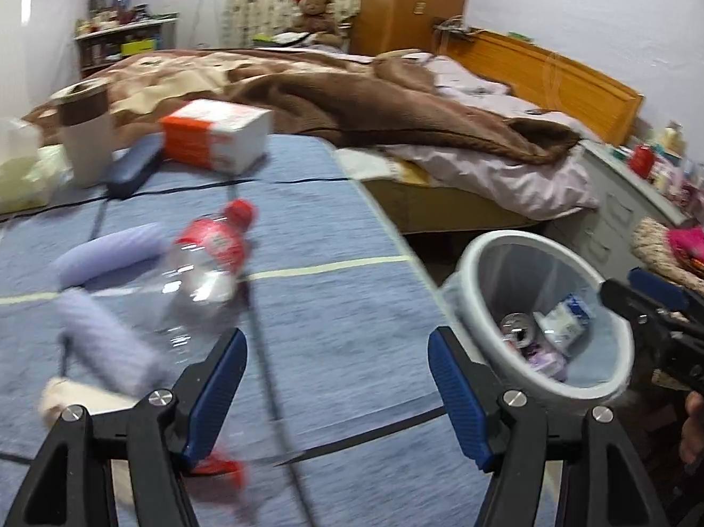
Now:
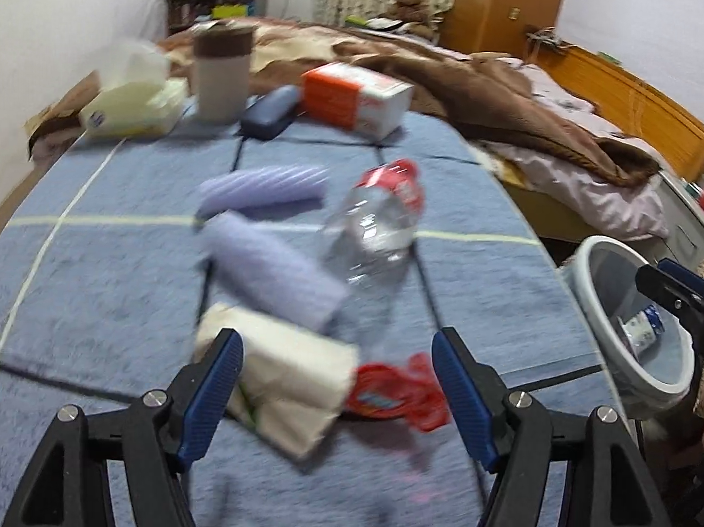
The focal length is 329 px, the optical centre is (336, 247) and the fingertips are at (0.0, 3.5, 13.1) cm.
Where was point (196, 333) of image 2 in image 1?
[40, 405]
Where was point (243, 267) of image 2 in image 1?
[81, 340]
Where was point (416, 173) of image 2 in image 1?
[251, 213]
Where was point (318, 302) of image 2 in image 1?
[129, 370]
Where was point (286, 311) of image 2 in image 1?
[110, 379]
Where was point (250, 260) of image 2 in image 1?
[83, 333]
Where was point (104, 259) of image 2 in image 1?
out of view
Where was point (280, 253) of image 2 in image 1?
[102, 326]
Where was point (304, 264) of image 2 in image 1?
[123, 333]
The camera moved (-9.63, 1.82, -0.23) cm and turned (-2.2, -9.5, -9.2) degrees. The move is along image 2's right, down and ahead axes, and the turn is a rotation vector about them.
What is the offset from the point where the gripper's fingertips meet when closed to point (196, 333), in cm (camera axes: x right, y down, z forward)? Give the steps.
Same point in image 1: (40, 405)
Lens distortion: too large to triangulate
Depth by eye ≈ 18.7 cm
Right of the camera ≈ -8.8 cm
Down from the camera ≈ 5.4 cm
Offset = (right, down, depth) - fingertips = (-8.8, 5.4, 18.7) - (0.0, 3.5, 13.1) = (-8.8, 1.9, 5.6) cm
Is that point where the fingertips would close? no
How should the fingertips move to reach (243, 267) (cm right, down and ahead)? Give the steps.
Same point in image 1: (81, 340)
Lens distortion: too large to triangulate
Depth by eye ≈ 20.6 cm
Right of the camera ≈ -6.0 cm
Down from the camera ≈ 1.3 cm
Offset = (right, down, depth) - fingertips = (-6.0, 1.3, 20.6) - (0.0, 3.5, 13.1) = (-6.0, -2.2, 7.5) cm
Is that point where the fingertips would close? no
